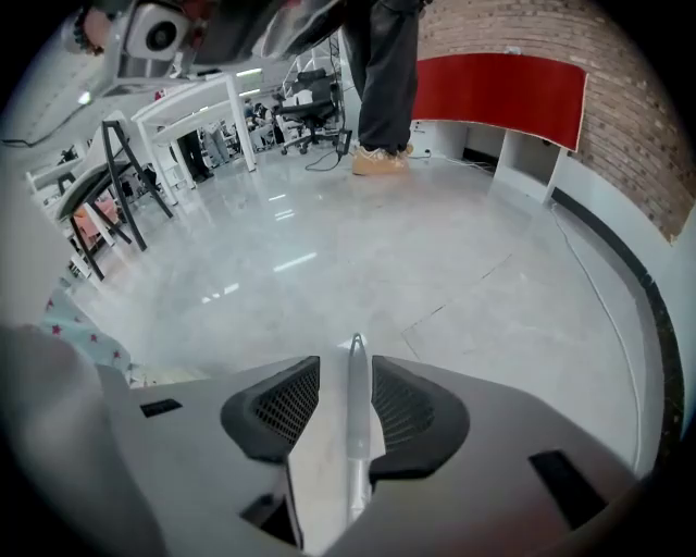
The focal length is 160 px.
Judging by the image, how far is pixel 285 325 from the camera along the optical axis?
19.5 cm

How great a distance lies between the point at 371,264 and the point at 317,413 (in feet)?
0.685

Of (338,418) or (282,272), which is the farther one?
(282,272)

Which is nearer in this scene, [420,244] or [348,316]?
[348,316]

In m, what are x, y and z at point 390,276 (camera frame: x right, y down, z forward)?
(0.067, 0.003, 0.239)

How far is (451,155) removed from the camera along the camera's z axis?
1026mm

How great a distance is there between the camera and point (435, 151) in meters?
0.958

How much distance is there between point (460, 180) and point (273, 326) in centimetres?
86.9

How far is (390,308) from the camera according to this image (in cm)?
20.3

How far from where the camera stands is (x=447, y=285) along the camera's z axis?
22.0 cm

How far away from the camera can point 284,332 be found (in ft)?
0.621

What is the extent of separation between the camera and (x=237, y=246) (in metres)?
0.327

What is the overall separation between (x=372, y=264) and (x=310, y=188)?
0.427m

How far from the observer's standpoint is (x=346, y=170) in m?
0.677

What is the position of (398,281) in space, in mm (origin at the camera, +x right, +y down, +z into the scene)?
(77, 10, 233)

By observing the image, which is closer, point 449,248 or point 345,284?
point 345,284

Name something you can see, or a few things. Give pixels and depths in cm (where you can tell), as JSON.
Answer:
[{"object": "red-topped cabinet", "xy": [501, 77]}, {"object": "handle", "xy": [357, 412], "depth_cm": 12.8}]

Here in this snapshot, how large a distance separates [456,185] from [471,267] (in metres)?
0.495
